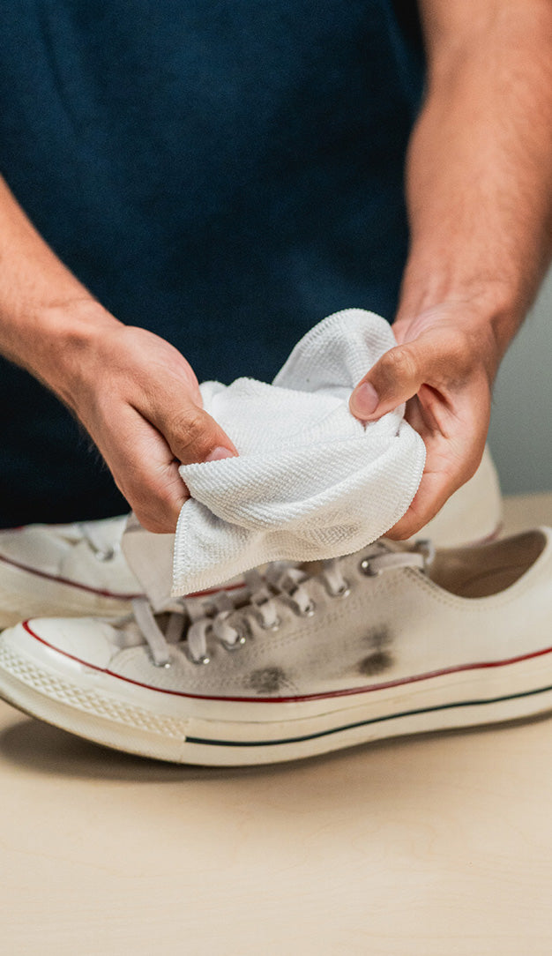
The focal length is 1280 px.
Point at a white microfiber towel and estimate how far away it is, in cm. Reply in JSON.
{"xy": [294, 464], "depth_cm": 54.7}
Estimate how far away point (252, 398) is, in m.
0.609
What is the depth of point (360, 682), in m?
0.656
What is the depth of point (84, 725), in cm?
63.7
